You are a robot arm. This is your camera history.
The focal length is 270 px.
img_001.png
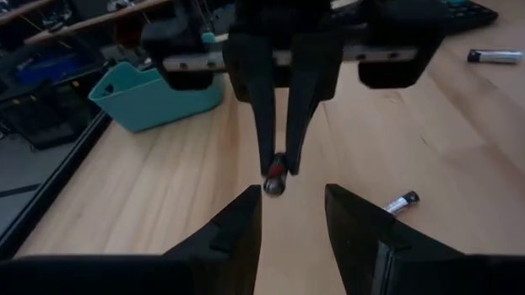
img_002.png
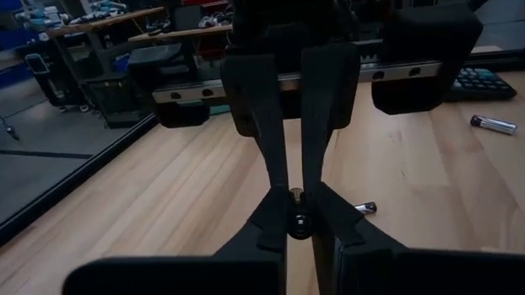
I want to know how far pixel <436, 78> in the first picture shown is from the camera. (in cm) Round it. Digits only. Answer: 33
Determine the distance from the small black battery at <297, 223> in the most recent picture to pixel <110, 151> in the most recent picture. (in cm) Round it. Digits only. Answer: 49
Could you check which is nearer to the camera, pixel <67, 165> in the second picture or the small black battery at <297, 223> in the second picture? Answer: small black battery at <297, 223> in the second picture
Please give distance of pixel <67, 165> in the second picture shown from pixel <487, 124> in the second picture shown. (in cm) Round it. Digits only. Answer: 280
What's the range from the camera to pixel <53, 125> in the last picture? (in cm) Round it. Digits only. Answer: 329
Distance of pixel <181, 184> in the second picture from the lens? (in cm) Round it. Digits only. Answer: 39
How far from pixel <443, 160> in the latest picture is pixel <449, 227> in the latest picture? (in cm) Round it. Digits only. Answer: 11
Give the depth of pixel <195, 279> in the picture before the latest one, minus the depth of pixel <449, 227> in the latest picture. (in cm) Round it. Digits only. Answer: -22
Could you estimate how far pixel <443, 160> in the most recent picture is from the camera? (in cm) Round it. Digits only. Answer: 33
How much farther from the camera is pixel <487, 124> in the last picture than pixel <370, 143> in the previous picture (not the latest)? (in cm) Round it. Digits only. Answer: 8
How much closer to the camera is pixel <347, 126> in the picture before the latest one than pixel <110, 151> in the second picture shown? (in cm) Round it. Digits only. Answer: 18
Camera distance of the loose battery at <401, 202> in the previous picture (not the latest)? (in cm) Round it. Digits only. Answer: 22
